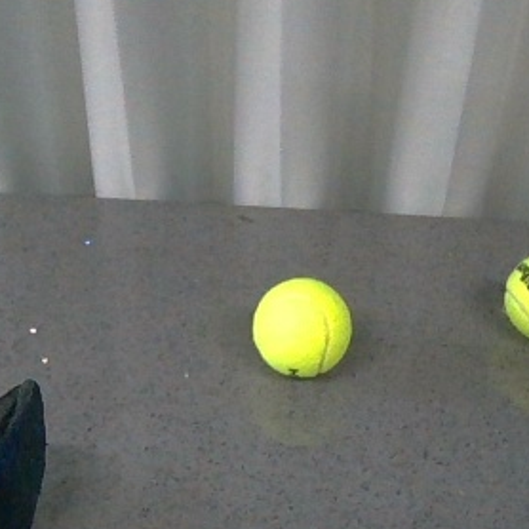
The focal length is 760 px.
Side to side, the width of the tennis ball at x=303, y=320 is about 7 cm.
